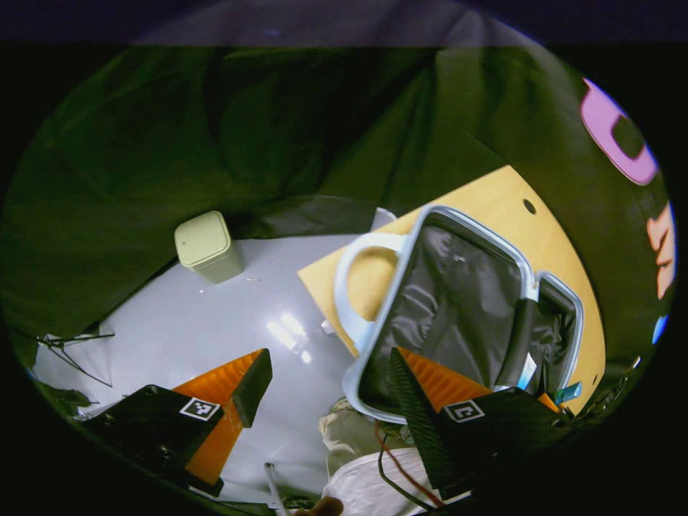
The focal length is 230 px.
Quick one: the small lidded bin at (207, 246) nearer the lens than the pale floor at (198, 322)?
Yes.
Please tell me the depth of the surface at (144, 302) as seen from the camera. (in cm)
78.2 cm.
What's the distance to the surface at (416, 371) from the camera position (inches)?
4.1 in.
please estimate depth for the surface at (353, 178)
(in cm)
87.7 cm.
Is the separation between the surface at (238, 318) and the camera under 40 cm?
No.
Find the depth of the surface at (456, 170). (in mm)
735 mm.
